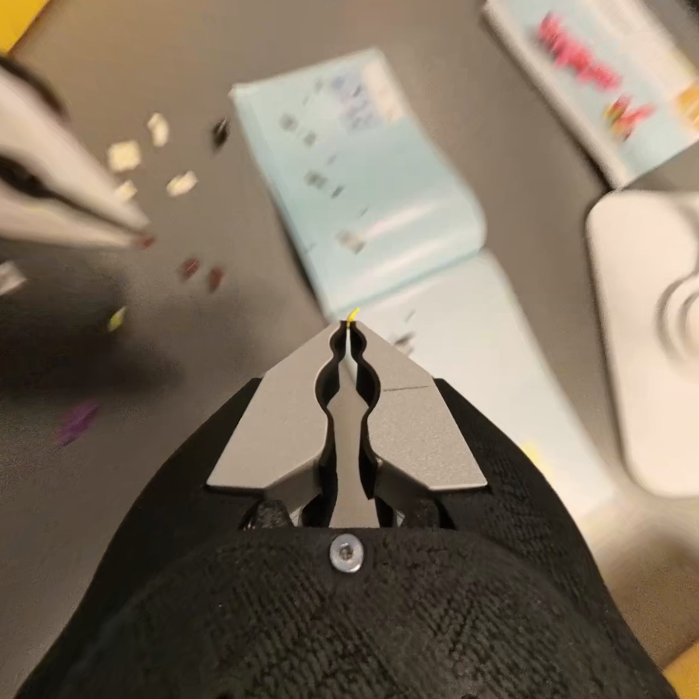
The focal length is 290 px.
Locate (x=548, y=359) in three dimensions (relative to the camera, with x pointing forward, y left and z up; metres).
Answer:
(0.213, -0.145, -0.007)

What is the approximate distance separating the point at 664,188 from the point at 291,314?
12.66 inches

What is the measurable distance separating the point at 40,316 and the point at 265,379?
7.99 inches

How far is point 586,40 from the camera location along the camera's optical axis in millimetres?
254

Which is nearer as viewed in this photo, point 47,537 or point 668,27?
point 47,537

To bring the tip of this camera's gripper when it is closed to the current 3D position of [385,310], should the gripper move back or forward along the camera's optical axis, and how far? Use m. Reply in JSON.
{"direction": "forward", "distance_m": 0.052}

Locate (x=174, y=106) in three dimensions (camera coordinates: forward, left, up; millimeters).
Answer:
(221, 132, 184)

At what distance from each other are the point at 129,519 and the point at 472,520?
0.224 feet

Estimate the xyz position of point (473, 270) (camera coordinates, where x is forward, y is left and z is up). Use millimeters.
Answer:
(214, -90, 58)

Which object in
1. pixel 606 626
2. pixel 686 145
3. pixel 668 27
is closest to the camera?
pixel 606 626

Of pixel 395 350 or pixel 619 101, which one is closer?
pixel 395 350

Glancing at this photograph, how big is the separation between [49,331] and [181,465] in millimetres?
203

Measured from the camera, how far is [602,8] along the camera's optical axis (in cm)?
26.0

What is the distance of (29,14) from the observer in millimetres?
217

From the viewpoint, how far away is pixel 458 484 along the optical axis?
0.212 feet

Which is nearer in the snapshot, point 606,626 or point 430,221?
point 606,626

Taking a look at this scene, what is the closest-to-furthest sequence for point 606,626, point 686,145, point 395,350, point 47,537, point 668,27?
point 606,626 < point 395,350 < point 47,537 < point 686,145 < point 668,27

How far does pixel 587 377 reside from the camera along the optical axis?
0.700 ft

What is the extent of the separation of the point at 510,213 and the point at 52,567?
0.386 meters

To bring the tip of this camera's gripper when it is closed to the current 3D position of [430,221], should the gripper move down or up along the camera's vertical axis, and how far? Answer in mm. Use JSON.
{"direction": "up", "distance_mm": 75}

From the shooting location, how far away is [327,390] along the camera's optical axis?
0.103 metres

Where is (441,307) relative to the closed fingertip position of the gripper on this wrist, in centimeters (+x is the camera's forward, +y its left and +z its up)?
(5.6, -6.6, 1.7)

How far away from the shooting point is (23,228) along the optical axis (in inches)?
4.75

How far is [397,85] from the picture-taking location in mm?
239

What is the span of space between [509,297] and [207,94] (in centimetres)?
27.6

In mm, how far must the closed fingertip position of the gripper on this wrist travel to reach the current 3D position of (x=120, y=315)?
160

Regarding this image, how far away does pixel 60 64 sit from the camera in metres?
0.219
